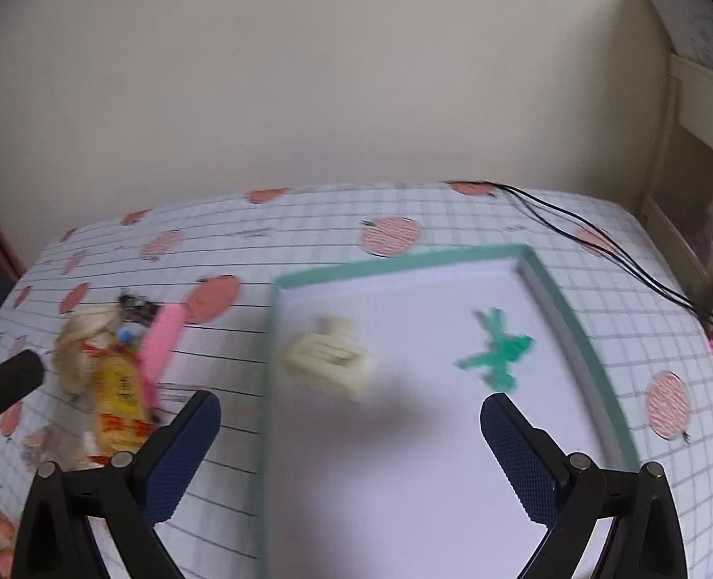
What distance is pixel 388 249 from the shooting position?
1.045ft

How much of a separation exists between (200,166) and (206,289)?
0.904 ft

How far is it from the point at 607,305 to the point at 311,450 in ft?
0.966

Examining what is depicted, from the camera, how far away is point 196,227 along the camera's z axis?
40.4 centimetres

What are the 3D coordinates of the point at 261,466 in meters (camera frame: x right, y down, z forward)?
(-0.063, 0.117, 0.179)

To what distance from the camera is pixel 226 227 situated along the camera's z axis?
390mm

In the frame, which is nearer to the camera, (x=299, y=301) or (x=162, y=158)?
(x=299, y=301)

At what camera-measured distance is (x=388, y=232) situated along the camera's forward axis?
338 millimetres

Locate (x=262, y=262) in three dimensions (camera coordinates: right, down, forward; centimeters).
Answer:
(-10.1, -3.0, 32.8)

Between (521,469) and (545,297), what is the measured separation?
8.08 inches

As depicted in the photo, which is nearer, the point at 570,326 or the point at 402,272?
the point at 570,326

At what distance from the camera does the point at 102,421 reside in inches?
5.54

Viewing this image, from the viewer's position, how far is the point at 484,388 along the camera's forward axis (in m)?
0.200

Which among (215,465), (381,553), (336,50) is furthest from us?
(336,50)

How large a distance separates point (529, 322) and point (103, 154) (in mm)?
763

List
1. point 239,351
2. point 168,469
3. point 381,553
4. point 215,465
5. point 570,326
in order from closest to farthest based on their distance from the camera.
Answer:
point 168,469, point 381,553, point 215,465, point 570,326, point 239,351

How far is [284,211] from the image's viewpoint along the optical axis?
1.299ft

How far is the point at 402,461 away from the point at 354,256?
0.203 meters

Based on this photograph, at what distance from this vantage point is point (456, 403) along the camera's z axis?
19.5 cm

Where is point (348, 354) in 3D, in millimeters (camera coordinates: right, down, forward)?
(-5, 42, 204)

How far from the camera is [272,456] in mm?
183

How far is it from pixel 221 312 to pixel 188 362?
60mm

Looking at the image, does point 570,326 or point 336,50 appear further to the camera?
point 336,50
